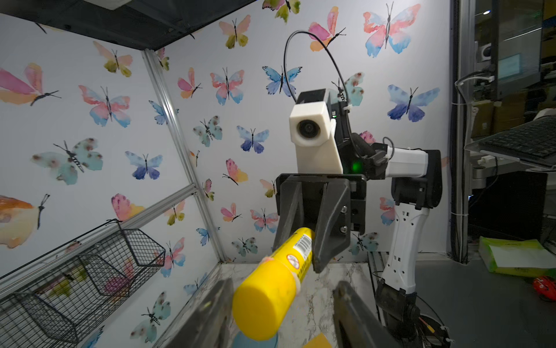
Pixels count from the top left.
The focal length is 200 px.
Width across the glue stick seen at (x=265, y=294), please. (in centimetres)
2.6 cm
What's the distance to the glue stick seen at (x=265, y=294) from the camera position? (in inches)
3.3 in
